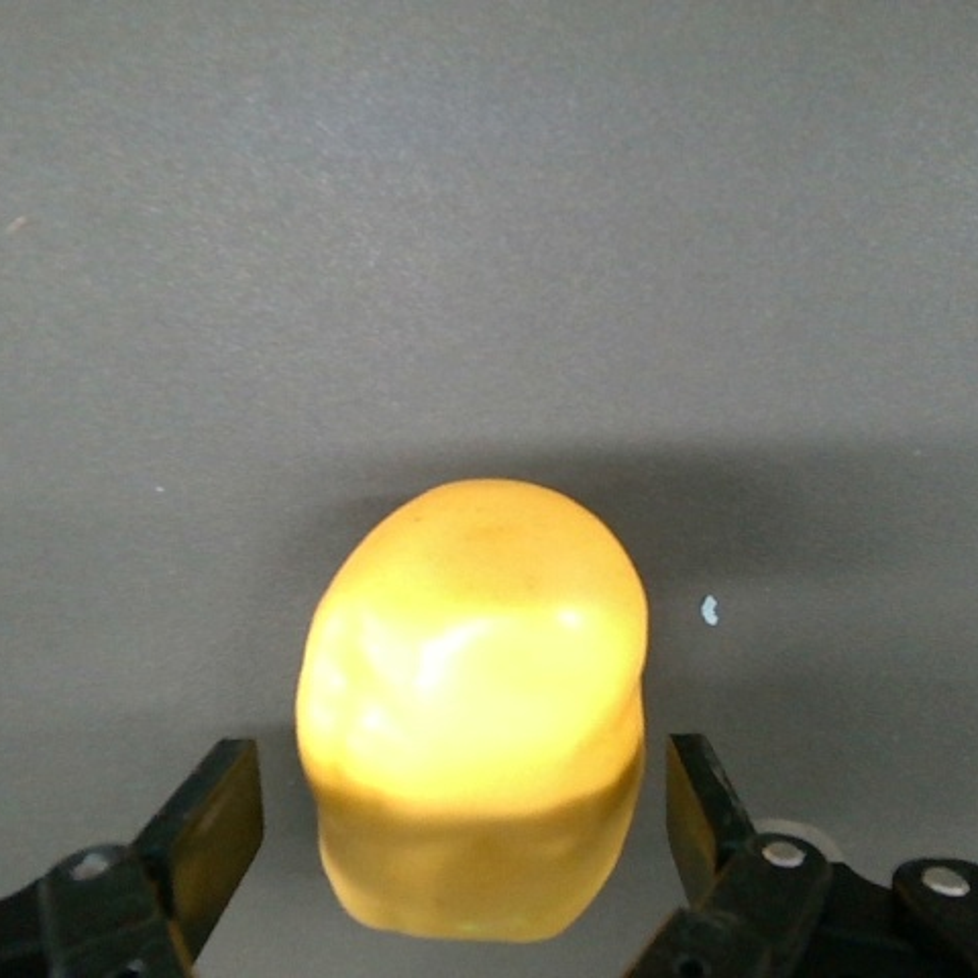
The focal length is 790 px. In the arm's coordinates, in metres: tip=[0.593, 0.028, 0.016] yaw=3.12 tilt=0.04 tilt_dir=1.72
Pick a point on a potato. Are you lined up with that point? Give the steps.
Potato: at (473, 703)
Going straight down, the gripper lands at: (466, 796)
Offset right in the picture ≈ 0.004 m
Offset up in the picture ≈ 0.031 m
Picture right, in the arm's axes = (cos(yaw), sin(yaw)) = (cos(3.12), sin(3.12)) = (-1.000, 0.022)
Picture up, in the arm's axes = (-sin(yaw), cos(yaw)) = (-0.022, -1.000)
Move = offset right × picture right + offset up × picture up = 0.004 × (-1.000, 0.022) + 0.031 × (-0.022, -1.000) = (-0.005, -0.031) m
New position = tip + move = (0.593, 0.028) + (-0.005, -0.031) = (0.588, -0.003) m
Length of the move = √((-0.005)² + (-0.031)²) = 0.031 m
Lined up (within 0.02 m)? 0.031 ≥ 0.02, so no
